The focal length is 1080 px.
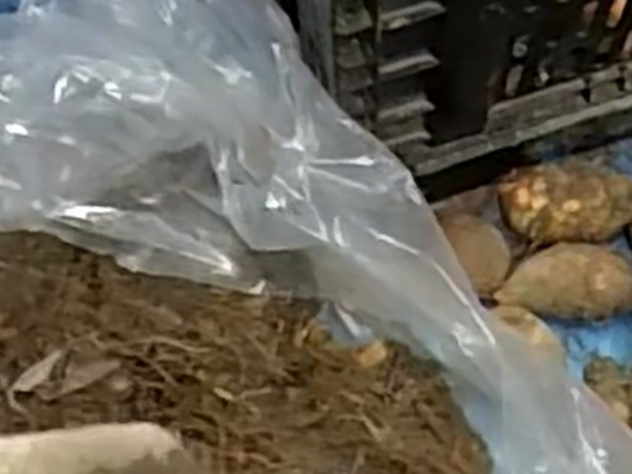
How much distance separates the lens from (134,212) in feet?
1.624

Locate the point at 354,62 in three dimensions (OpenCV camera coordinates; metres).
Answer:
(0.015, -0.063, 0.400)

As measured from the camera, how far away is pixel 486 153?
1.691 feet

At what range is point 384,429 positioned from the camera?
0.468 meters

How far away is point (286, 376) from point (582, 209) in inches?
6.16

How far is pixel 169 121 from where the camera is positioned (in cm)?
48.9

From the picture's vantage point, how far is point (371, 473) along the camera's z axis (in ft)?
1.552

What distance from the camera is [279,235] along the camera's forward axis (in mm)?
437

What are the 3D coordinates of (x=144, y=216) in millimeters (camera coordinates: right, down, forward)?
(-72, -8, 494)

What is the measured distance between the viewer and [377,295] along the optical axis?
18.40 inches

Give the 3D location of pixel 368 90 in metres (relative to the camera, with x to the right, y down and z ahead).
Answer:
(0.021, -0.057, 0.425)

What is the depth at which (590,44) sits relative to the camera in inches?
19.11

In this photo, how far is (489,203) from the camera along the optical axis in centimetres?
54.6
